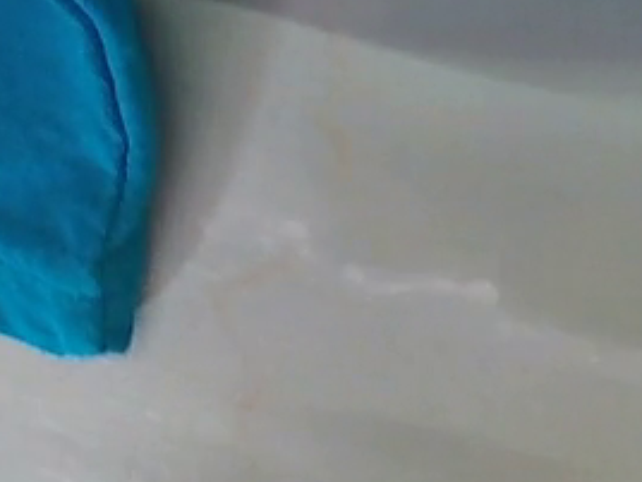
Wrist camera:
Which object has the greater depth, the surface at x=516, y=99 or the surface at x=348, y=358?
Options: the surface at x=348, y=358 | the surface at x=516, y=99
the surface at x=348, y=358
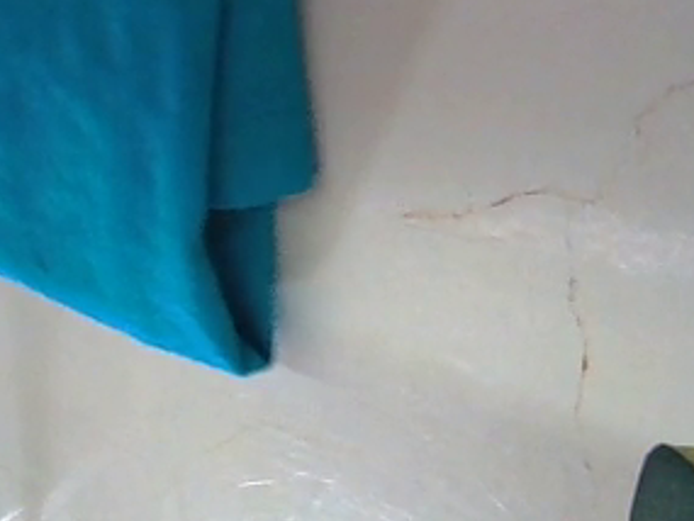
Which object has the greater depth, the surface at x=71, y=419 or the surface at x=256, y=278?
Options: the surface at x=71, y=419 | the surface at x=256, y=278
the surface at x=71, y=419
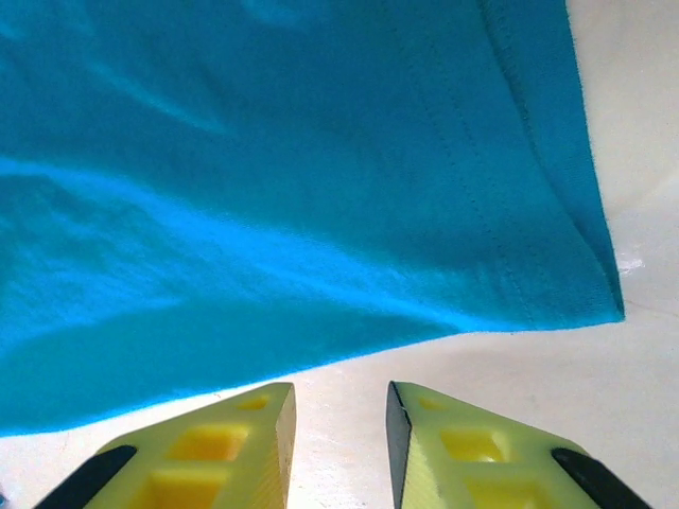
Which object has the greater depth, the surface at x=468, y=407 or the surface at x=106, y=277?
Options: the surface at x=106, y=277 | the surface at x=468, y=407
the surface at x=106, y=277
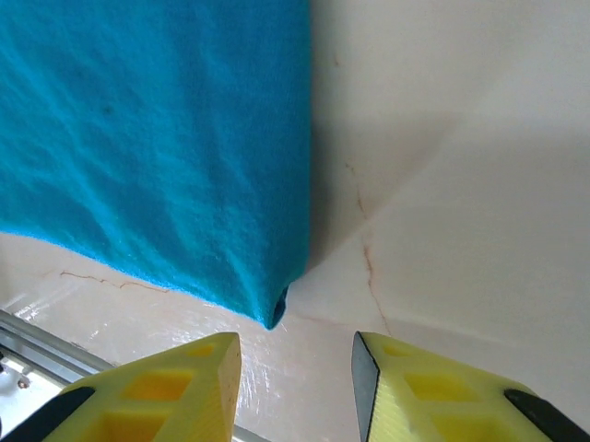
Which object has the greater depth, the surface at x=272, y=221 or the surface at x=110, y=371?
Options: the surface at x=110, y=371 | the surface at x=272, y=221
the surface at x=272, y=221
